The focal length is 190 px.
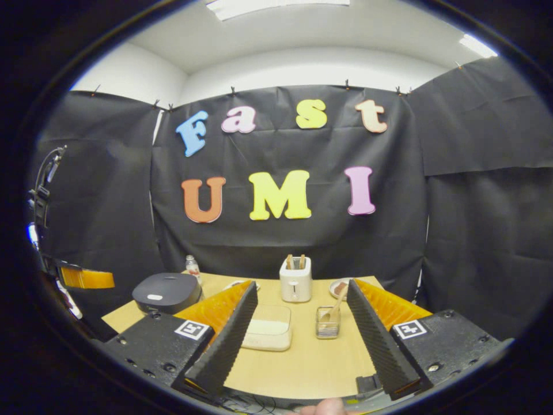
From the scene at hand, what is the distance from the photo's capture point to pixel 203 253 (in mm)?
1092

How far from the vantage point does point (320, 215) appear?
1036 mm

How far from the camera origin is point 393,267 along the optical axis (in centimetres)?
94.0

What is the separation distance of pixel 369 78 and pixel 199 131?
4.668 feet

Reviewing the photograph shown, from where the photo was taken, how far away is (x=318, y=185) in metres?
1.055

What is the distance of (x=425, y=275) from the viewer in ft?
2.677

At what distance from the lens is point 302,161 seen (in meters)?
1.073

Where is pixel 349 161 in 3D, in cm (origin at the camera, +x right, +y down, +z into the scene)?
(43.6, -32.3, 102.4)

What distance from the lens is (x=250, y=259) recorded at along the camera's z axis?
1.067m

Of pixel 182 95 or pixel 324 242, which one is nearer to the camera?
pixel 324 242

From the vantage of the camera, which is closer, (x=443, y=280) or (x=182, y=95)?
(x=443, y=280)

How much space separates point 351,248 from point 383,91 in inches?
53.76

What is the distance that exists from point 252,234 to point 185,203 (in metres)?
0.488

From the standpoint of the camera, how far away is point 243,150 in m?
1.090

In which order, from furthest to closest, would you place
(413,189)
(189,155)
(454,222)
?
(189,155) → (413,189) → (454,222)

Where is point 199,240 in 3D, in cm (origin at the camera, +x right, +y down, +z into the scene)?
(-49.9, 23.3, 109.3)

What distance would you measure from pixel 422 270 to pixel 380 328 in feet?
4.126

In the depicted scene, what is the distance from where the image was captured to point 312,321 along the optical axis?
20.98 inches

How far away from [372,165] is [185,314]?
3.786 ft

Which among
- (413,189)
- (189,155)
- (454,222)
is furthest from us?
(189,155)

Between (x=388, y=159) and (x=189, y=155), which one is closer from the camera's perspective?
(x=388, y=159)

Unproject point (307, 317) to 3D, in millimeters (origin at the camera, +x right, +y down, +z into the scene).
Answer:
(101, 459, 560)

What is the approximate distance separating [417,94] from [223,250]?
184.7cm
